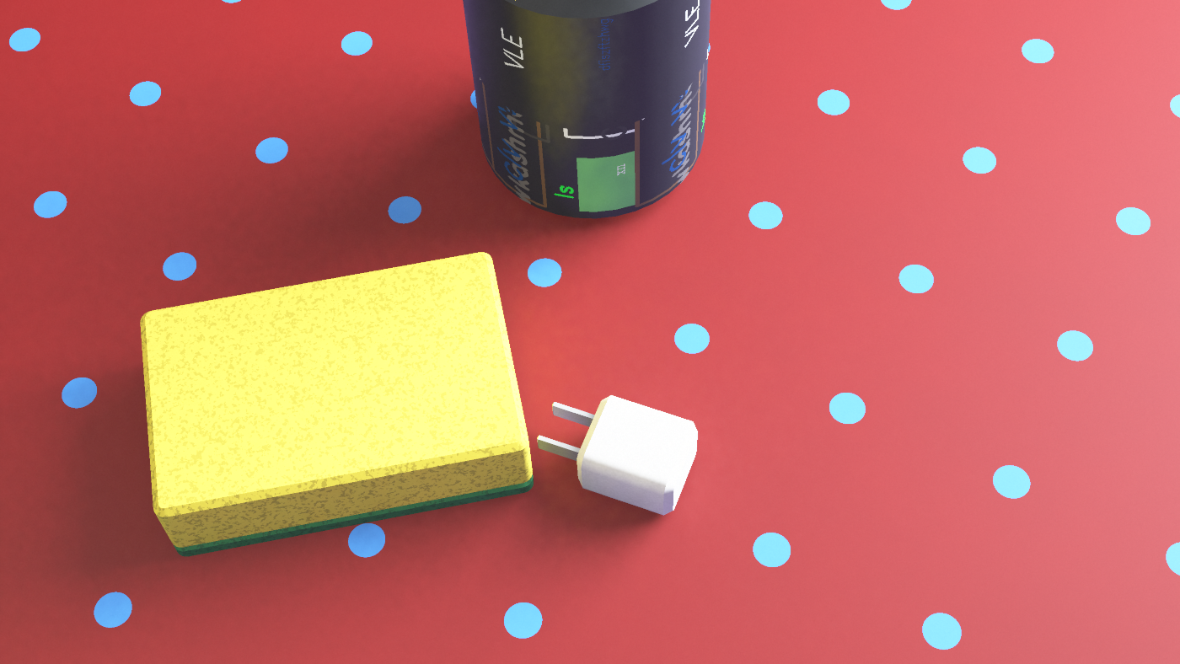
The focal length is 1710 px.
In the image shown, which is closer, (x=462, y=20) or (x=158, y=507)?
(x=158, y=507)

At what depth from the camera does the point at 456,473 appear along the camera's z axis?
51.8 cm

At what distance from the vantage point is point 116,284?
584 millimetres

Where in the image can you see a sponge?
[332,404]

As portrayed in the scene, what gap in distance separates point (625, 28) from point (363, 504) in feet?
0.540

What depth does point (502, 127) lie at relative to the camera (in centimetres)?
56.3

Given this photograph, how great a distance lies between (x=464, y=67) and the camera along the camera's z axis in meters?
0.630

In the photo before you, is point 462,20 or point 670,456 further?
point 462,20

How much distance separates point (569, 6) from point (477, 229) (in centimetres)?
11.6

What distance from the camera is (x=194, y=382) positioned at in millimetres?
526

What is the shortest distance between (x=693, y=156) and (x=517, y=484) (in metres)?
0.135

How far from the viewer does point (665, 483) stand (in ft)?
1.695

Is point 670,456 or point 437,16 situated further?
point 437,16

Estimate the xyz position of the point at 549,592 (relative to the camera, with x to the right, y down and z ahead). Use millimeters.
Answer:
(-12, 80, 521)

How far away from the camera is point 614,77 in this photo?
1.716 ft

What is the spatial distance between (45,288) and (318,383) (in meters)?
0.122

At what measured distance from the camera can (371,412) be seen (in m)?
0.519

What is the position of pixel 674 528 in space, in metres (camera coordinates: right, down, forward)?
(0.026, 0.061, 0.531)
